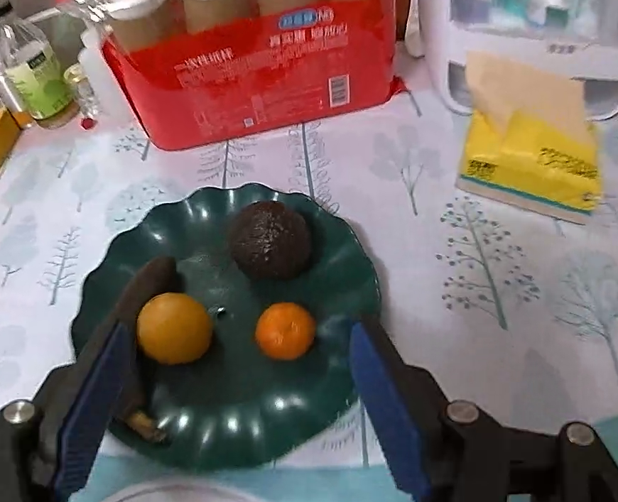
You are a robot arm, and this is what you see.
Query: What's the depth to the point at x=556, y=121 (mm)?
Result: Around 328 millimetres.
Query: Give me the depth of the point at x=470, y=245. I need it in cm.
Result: Around 35.0 centimetres.
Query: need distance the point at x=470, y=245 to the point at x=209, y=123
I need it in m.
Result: Around 0.281 metres.
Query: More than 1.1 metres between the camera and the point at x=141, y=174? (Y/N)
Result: N.
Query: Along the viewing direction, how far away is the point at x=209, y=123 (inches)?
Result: Around 16.7 inches.
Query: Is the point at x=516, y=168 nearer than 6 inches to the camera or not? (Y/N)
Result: N.
